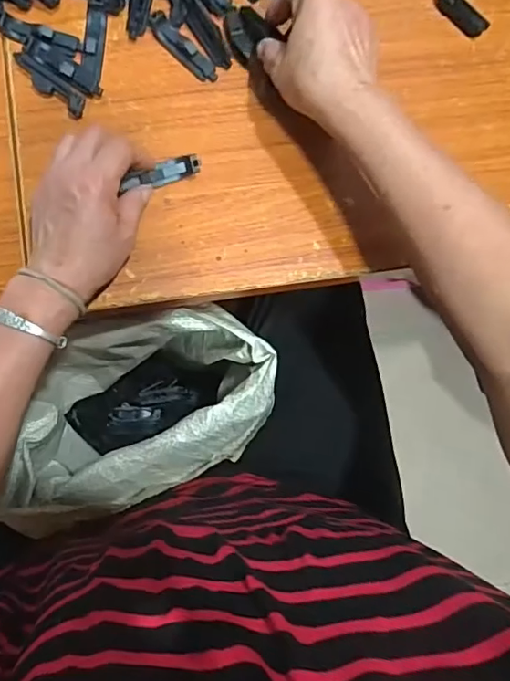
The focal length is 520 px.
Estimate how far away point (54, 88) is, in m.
0.44
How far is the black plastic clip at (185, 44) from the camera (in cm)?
45.7
